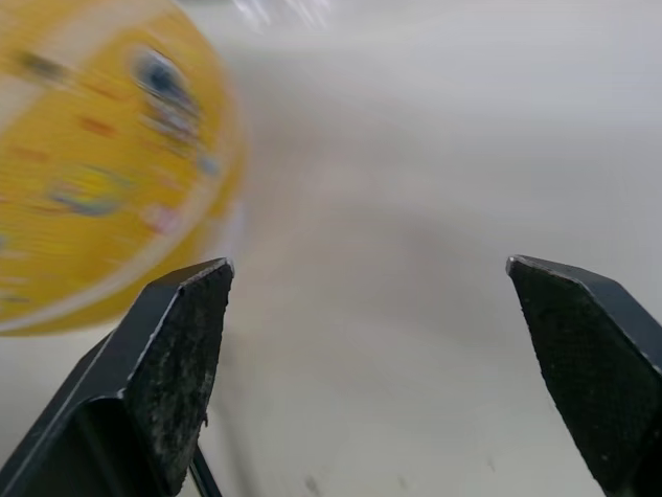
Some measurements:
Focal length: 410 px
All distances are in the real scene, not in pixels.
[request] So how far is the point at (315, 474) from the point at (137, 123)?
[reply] approximately 164 mm
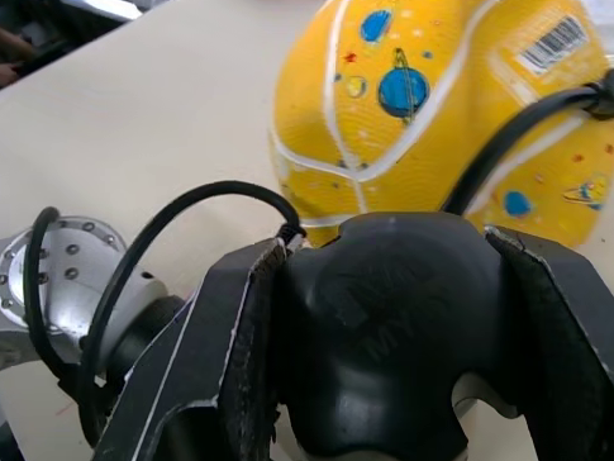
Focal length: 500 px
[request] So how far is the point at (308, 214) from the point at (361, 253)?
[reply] approximately 150 mm
